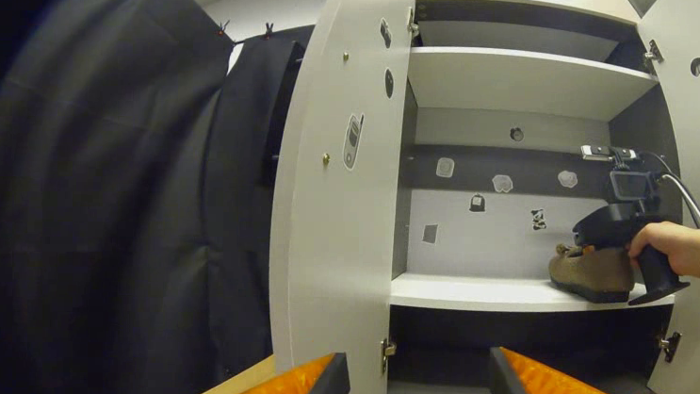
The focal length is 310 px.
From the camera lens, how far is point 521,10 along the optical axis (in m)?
0.457

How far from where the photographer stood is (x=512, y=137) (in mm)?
635

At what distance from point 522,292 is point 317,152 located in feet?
1.386

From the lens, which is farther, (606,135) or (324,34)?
(606,135)

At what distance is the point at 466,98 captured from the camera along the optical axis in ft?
2.105

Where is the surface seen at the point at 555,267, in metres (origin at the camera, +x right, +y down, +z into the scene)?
(0.349, 0.136, 0.417)

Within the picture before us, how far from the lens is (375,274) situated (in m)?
0.336

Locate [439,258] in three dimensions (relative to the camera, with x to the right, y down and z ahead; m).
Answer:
(0.202, 0.161, 0.654)

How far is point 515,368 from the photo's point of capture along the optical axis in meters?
0.102

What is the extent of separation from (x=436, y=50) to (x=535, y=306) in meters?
0.524

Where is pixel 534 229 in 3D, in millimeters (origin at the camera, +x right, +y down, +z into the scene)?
(415, 80, 586)

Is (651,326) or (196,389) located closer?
(651,326)

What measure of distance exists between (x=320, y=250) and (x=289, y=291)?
0.048m

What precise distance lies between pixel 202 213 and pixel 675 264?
118.8 cm

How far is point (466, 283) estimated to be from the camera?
1.680 feet

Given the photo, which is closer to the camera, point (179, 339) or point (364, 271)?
point (364, 271)

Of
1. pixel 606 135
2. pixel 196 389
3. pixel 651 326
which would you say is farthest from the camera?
pixel 196 389

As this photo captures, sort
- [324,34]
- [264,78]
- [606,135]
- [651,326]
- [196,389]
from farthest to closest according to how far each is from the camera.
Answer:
[264,78] > [196,389] > [606,135] > [651,326] > [324,34]

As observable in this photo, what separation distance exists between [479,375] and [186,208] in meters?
0.999

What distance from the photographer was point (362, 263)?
29.4 cm

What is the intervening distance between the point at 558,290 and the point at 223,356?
3.631 ft

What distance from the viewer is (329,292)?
0.219m

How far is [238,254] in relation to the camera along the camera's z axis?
106.2 cm
